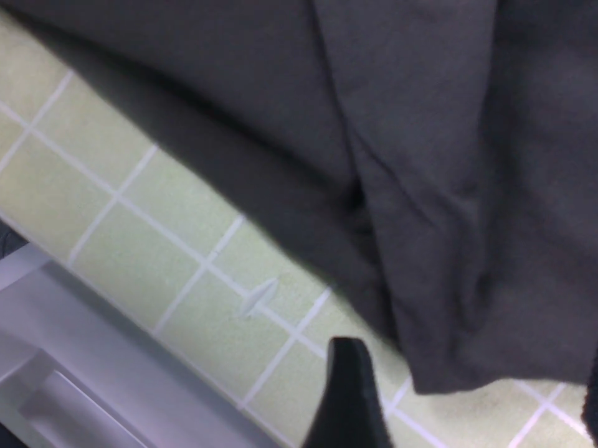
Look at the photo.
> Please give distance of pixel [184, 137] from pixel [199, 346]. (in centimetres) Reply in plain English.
Estimated: 8.9 cm.
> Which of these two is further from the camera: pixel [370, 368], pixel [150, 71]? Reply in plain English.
Pixel [150, 71], it's more distant.
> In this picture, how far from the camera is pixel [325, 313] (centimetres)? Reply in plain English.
Somewhere near 23.4 cm.
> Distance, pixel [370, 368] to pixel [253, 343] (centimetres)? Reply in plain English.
My estimate is 14.1 cm.
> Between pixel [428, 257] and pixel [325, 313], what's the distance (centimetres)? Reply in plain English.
4.8 cm or so.
